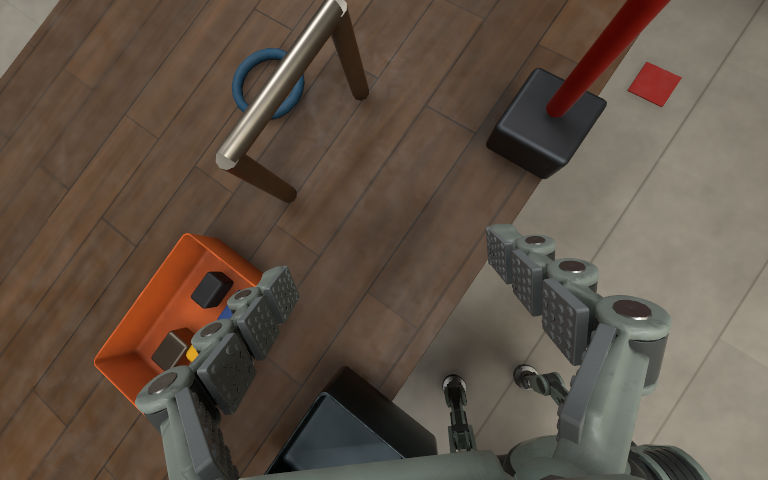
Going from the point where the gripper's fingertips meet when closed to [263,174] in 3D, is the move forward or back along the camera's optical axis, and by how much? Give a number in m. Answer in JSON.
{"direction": "forward", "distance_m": 0.183}

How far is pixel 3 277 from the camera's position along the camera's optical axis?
47.2 cm

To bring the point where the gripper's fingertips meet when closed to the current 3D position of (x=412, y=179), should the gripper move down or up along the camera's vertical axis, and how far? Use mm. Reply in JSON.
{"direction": "up", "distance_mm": 106}

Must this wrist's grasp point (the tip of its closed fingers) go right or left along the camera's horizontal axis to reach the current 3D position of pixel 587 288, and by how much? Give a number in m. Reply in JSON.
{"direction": "right", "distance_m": 0.063}

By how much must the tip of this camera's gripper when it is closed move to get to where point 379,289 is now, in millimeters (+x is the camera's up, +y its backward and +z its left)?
(-57, -242, 8)

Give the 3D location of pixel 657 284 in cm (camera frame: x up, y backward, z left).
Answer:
(-17.2, -104.1, -105.8)

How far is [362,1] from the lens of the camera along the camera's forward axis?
1.480 feet

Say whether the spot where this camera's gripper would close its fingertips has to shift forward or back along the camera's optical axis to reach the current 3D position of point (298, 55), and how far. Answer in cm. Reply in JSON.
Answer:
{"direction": "forward", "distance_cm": 13.2}

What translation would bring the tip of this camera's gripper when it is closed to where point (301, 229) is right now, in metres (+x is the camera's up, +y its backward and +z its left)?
(0.031, -0.267, 0.129)

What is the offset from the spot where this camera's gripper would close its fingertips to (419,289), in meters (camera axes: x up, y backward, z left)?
(-0.056, -0.235, -0.049)

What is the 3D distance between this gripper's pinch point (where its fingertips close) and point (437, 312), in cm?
25.5

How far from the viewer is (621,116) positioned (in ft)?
3.711

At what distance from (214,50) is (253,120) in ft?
1.086

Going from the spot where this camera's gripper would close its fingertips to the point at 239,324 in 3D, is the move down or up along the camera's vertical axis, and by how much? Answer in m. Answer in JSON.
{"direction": "down", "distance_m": 0.020}

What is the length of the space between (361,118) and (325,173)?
104 mm

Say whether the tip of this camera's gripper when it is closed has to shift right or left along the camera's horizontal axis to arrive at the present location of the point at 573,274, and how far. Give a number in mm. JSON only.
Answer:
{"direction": "right", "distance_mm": 61}

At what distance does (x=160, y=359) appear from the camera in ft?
1.248

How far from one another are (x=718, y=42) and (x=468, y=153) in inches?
63.51

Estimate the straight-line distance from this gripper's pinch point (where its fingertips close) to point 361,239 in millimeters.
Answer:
257

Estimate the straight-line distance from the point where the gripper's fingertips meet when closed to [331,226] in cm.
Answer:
27.7
